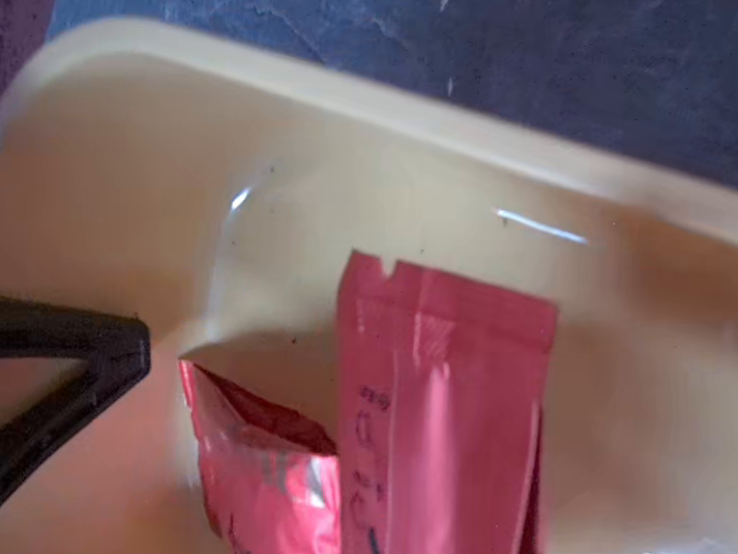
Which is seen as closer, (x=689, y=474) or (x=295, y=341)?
(x=689, y=474)

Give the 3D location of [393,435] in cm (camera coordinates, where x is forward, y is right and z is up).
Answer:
(8.8, 0.3, -1.9)

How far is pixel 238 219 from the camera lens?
7.99 inches

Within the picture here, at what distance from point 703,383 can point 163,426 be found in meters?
0.151

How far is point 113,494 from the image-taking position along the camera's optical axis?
8.06 inches

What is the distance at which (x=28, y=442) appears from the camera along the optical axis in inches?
7.01

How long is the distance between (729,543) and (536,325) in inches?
4.37

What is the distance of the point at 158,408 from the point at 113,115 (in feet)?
0.265

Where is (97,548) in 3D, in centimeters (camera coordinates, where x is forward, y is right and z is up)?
(20.0, -7.4, -7.1)

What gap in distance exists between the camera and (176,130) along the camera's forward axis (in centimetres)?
17.9

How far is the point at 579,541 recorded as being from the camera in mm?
169

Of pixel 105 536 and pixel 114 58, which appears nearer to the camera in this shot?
pixel 114 58

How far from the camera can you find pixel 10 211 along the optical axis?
0.561ft

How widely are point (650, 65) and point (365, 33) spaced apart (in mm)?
119

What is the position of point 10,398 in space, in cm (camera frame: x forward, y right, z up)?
(18.1, -8.4, -2.8)

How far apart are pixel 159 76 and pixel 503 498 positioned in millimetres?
113

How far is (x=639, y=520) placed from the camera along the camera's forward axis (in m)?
0.160

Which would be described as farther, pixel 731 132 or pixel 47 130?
pixel 731 132

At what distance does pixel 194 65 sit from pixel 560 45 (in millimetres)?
144

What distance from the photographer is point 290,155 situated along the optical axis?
191 millimetres

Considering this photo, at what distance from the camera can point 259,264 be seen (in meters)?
0.204
